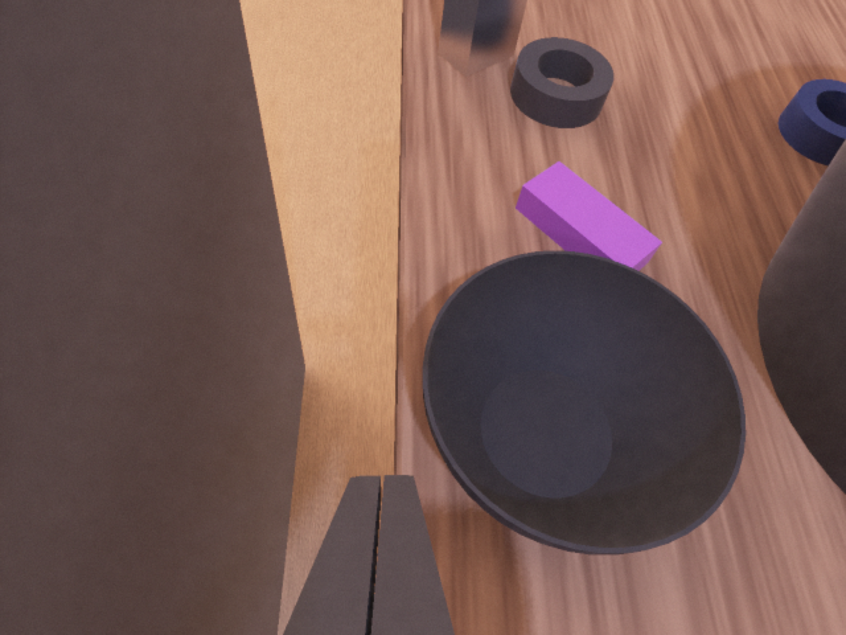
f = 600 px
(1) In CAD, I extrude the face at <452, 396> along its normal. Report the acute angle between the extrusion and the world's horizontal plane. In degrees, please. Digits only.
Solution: 37
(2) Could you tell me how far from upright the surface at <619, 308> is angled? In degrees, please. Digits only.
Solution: 23
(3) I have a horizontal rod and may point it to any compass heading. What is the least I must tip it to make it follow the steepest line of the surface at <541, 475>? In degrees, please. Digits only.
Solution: 0
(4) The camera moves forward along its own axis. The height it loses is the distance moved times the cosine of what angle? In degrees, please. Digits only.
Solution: 31
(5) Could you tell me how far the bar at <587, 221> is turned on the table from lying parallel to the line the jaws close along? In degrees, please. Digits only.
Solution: 50
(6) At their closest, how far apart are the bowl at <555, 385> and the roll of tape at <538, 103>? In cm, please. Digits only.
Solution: 13.0
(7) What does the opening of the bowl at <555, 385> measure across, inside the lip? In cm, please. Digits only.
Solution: 10.5
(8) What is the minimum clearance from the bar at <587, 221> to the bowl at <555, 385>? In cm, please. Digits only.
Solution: 3.4
